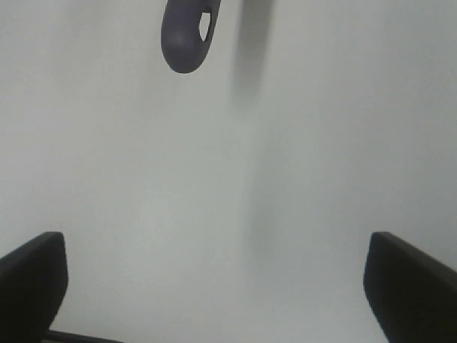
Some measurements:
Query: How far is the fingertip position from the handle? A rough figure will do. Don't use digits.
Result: One hundred forty-five millimetres
